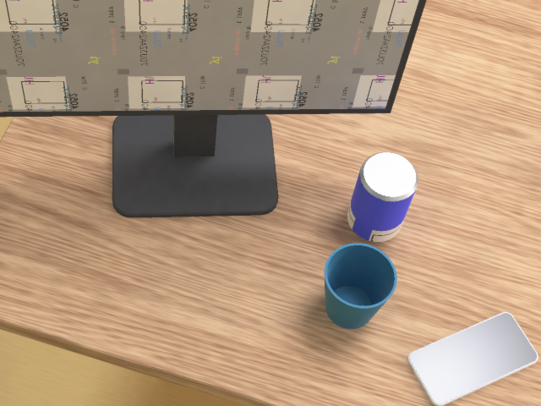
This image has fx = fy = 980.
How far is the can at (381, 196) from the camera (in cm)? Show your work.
Real span ≈ 7.2 cm
Endpoints: (355, 186), (408, 207)
Span in pixels = √((408 - 355)² + (207 - 186)²) = 57 px
Distance = focal length × real span / span in pixels = 980 × 7.2 / 57 = 123.8 cm
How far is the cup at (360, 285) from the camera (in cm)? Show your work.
Real span ≈ 10.3 cm
Endpoints: (360, 244), (360, 326)
Span in pixels = 326 - 244 = 82 px
Distance = focal length × real span / span in pixels = 980 × 10.3 / 82 = 123.1 cm
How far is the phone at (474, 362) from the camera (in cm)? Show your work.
Real span ≈ 7.5 cm
Endpoints: (460, 330), (485, 386)
Span in pixels = √((485 - 460)² + (386 - 330)²) = 61 px
Distance = focal length × real span / span in pixels = 980 × 7.5 / 61 = 120.5 cm
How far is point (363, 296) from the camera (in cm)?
125.3
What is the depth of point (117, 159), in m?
1.323
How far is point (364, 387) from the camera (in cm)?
119.2
